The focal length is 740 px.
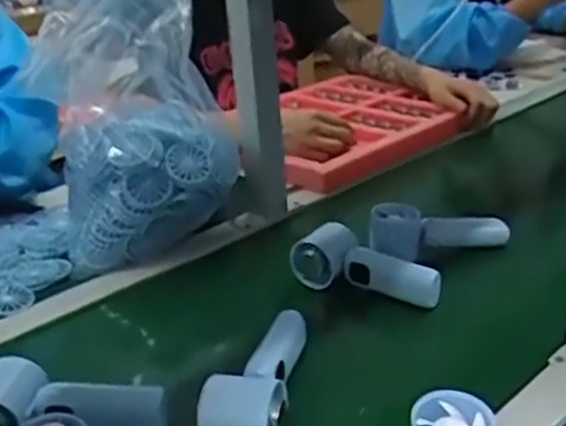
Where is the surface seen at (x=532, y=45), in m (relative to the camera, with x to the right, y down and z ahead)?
(0.572, -0.383, 1.657)

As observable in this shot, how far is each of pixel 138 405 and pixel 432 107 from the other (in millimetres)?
844

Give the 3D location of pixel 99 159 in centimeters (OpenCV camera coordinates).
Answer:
(-19.7, -5.7, 79.8)

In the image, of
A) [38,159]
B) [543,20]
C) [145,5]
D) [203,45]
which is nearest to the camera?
[145,5]

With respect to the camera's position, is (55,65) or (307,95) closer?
(55,65)

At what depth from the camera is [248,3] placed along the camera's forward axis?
0.766m

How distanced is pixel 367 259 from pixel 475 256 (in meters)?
0.163

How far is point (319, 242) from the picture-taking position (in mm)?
770

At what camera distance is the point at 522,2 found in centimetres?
169.8

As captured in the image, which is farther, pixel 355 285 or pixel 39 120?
pixel 39 120

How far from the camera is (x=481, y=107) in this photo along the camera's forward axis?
1176mm

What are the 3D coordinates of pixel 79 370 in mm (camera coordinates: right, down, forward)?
(-249, 192, 921)

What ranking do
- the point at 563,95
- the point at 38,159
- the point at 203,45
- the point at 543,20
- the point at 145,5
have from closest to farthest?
the point at 145,5, the point at 38,159, the point at 203,45, the point at 563,95, the point at 543,20

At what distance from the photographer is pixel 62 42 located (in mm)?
793

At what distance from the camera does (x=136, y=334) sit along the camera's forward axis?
2.860 feet

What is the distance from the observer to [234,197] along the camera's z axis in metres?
0.962

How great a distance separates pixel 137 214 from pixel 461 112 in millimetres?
578

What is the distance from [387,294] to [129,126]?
0.331 meters

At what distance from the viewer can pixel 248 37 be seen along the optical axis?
2.622 feet

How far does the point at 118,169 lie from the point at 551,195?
84.3 cm

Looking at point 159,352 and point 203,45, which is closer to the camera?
point 159,352

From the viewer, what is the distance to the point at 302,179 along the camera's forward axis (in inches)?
39.38

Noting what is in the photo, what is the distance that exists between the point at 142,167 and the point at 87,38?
15.2 centimetres
